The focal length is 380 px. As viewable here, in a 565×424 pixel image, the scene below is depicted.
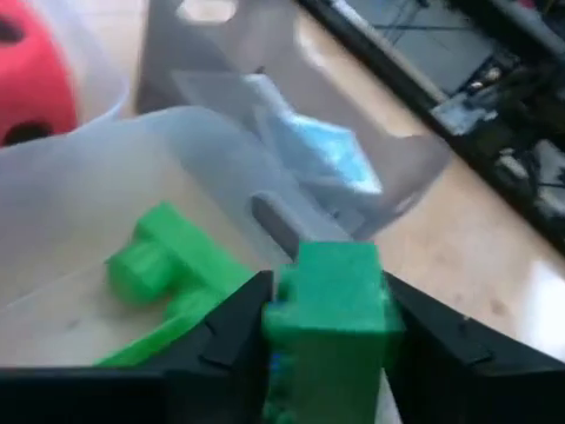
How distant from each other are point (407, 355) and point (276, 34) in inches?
11.82

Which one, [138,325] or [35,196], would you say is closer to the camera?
[35,196]

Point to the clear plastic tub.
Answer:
[46, 177]

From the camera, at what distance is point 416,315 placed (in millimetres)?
75

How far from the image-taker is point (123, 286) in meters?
0.16

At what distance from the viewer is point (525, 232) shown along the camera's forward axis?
18.70 inches

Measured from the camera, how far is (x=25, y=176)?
0.381 feet

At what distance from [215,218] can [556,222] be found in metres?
0.48

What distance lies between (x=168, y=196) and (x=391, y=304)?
0.13 meters

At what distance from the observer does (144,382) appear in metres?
0.03

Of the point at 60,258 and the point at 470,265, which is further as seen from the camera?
the point at 470,265

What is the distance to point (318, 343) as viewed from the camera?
0.07 meters

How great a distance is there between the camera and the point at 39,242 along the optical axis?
148 millimetres

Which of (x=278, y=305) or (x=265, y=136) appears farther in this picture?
(x=265, y=136)

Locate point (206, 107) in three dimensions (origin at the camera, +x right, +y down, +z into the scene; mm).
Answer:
(-45, -62, 226)

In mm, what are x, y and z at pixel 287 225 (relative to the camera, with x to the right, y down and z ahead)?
(2, 6, 168)

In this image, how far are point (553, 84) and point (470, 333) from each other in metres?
0.48

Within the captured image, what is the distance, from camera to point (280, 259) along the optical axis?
0.579 feet
